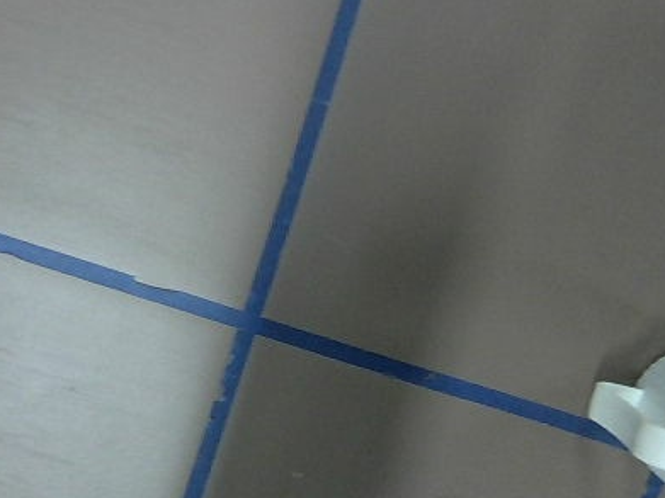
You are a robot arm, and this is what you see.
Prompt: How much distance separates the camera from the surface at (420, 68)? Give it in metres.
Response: ~0.405 metres

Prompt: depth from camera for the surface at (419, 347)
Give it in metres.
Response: ~0.426 metres

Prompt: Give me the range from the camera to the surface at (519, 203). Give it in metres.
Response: ~0.419 metres

